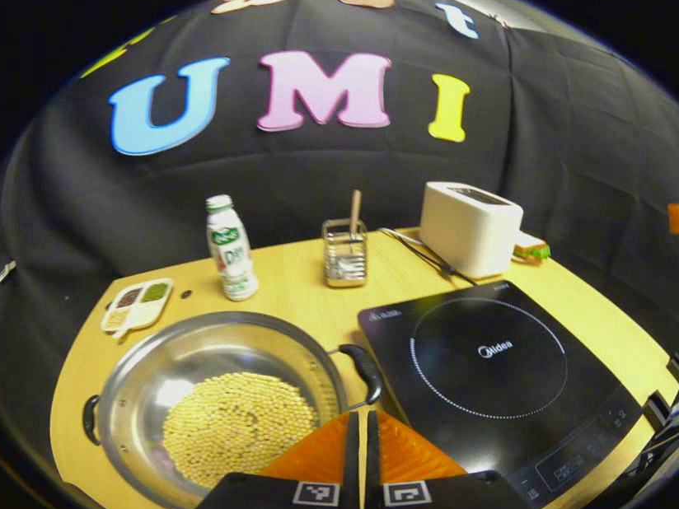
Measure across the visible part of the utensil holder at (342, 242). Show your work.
Physical size ≈ 7.9 cm
Edge pixels: (324, 254), (367, 251)
Size in the image = √((367 − 324)² + (254 − 251)²) = 43 px
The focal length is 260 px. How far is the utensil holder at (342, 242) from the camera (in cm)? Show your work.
Distance from the camera = focal length × physical size ÷ size in the image = 260 × 7.9 ÷ 43 = 47.8 cm
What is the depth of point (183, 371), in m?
0.263
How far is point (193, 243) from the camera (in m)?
0.602
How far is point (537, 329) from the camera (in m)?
0.286
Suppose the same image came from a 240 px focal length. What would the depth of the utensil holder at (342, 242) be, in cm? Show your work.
Distance from the camera = focal length × physical size ÷ size in the image = 240 × 7.9 ÷ 43 = 44.1 cm
